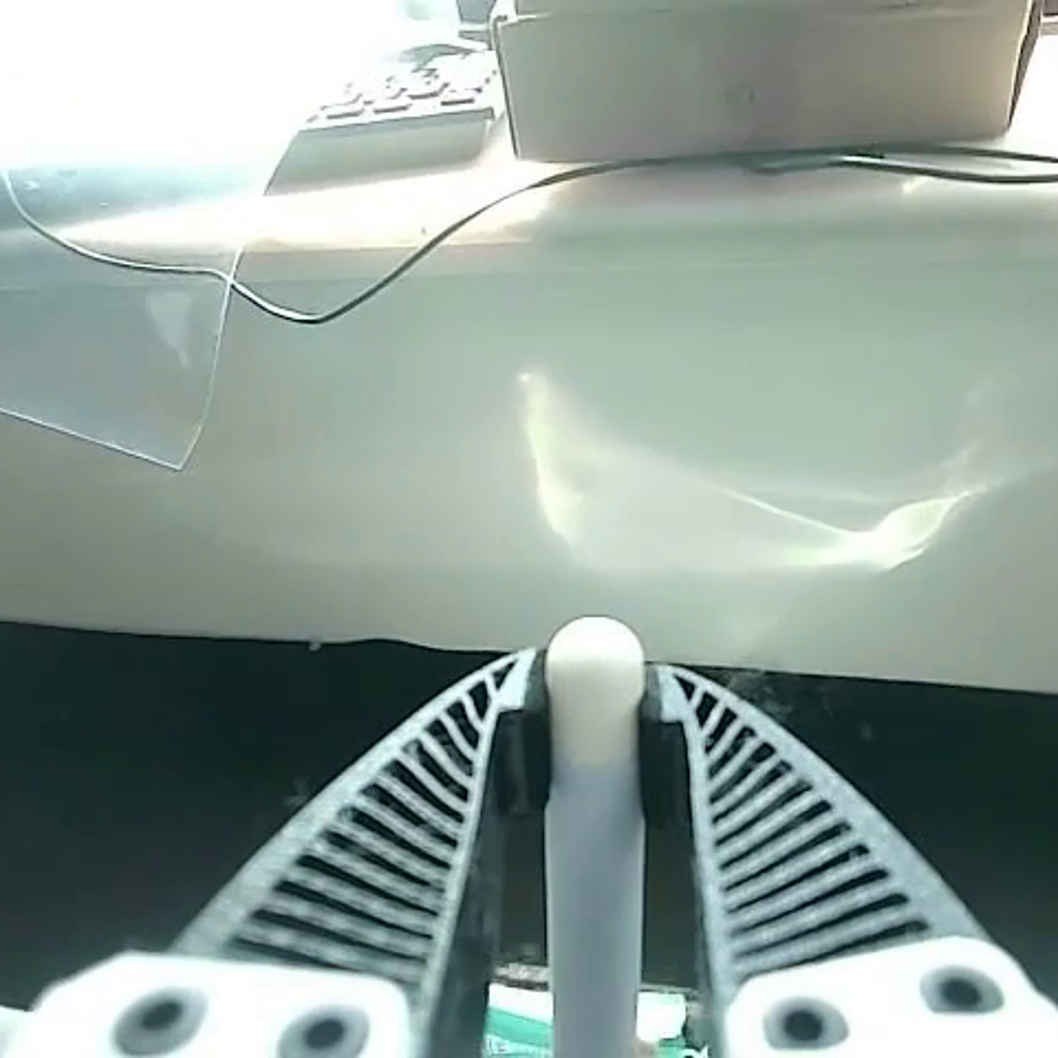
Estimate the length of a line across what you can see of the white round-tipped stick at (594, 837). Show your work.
Actual size ≈ 1.4 cm
Edge pixels: (545, 837), (642, 837)
Size in the image = 642 − 545 = 97 px
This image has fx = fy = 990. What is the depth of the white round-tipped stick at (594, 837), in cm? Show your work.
Distance from the camera = focal length × actual size / size in the image = 990 × 1.4 / 97 = 14.3 cm
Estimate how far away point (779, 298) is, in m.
0.382
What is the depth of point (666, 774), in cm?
12.1
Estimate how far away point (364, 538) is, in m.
0.496
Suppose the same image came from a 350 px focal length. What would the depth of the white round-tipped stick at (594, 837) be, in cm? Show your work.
Distance from the camera = focal length × actual size / size in the image = 350 × 1.4 / 97 = 5.1 cm
